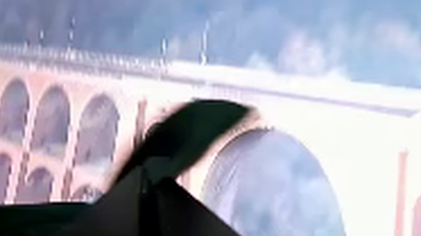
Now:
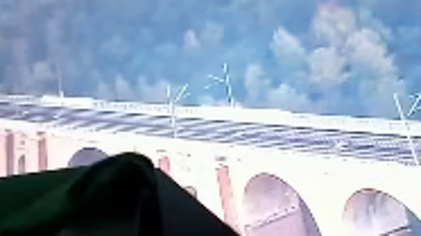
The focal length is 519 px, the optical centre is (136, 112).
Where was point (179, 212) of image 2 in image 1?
on the gripper
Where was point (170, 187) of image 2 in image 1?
on the gripper
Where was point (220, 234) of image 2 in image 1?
on the gripper
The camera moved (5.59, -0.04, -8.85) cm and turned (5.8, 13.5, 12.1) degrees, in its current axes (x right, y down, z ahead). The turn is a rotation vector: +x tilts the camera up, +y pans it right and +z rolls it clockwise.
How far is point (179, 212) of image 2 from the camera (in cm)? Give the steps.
Same point in image 1: it moves with the camera, so can't triangulate
Depth ≈ 12.9 cm
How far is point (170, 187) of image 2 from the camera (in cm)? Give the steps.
Same point in image 1: it moves with the camera, so can't triangulate
Depth ≈ 14.8 cm
